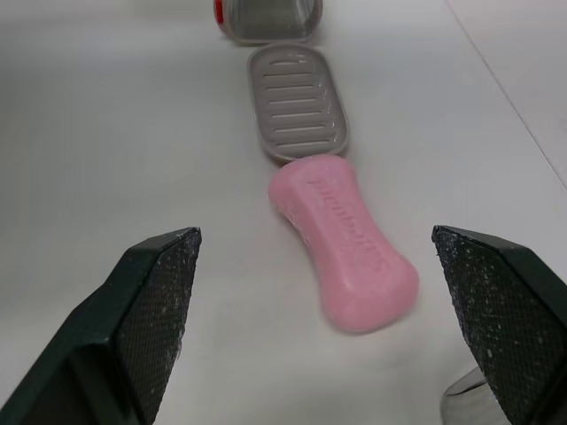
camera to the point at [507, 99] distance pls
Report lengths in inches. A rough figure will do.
Roughly 9 inches.
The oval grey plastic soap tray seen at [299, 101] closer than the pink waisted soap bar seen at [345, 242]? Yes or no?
No
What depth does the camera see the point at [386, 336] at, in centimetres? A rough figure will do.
15 centimetres or so.
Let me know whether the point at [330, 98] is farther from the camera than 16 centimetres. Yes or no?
Yes
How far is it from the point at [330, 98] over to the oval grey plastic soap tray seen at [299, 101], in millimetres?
Roughly 20 millimetres.
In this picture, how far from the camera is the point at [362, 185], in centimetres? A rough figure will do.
It's 19 centimetres away.
